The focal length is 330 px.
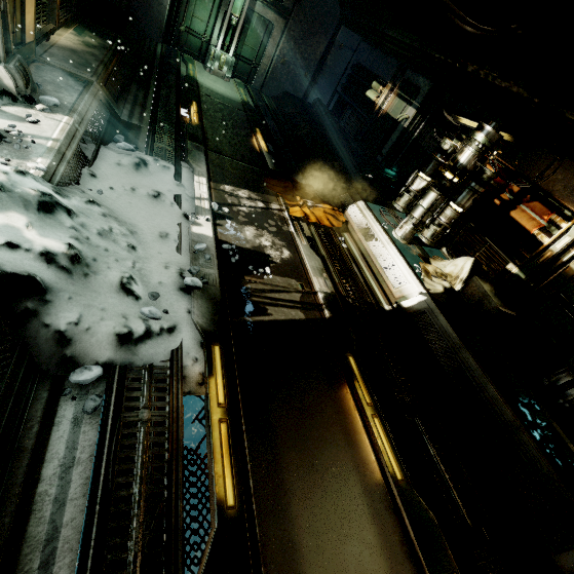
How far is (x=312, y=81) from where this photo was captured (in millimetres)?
12478

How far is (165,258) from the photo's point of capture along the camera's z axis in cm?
381

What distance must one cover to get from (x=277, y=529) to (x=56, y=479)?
1.54 m

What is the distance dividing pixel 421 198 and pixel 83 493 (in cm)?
640

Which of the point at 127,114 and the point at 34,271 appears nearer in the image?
the point at 34,271

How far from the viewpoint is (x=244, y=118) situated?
9.11 meters

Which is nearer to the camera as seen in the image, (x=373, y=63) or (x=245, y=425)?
(x=245, y=425)

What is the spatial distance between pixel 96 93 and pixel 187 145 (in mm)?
1576

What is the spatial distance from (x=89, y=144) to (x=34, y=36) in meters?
1.89

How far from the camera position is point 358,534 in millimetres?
2733

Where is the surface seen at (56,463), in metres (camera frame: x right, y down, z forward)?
(-1.48, 1.13, 2.17)

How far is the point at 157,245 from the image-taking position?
12.8ft

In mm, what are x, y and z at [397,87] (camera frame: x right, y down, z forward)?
(3327, -5990, 9621)

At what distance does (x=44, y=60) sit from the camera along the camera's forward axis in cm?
501

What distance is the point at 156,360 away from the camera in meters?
2.94

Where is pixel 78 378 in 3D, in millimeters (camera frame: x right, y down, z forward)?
(-1575, 685, 2523)

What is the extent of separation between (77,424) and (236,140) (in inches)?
272

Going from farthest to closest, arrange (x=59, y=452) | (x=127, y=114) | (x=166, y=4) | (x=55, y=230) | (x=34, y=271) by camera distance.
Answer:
(x=166, y=4)
(x=127, y=114)
(x=55, y=230)
(x=34, y=271)
(x=59, y=452)

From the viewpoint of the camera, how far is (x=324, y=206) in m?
7.01

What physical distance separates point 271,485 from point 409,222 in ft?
17.6

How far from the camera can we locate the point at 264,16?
35.2 ft

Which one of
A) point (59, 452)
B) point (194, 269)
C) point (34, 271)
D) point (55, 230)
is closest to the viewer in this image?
point (59, 452)

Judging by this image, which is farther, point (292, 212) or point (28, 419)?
point (292, 212)
